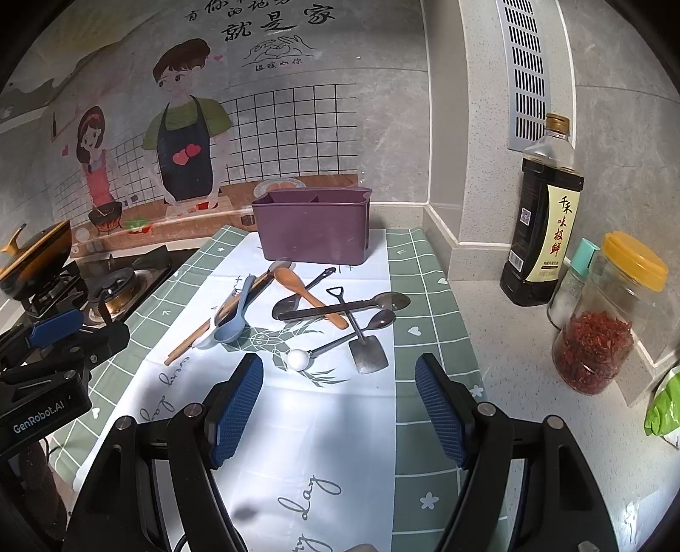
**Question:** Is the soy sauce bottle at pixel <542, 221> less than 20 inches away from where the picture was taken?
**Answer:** yep

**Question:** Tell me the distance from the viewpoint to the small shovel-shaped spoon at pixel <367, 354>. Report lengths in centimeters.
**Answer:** I'd say 26.4 centimeters.

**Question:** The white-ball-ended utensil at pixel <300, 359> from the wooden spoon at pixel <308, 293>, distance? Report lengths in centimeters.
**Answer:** Looks like 11.4 centimeters.

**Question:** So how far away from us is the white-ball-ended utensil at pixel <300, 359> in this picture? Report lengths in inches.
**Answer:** The camera is 9.8 inches from the white-ball-ended utensil at pixel <300, 359>.

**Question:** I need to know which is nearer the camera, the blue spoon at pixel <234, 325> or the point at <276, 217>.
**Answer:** I'd say the blue spoon at pixel <234, 325>.

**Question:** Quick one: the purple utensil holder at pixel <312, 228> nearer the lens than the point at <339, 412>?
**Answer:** nope

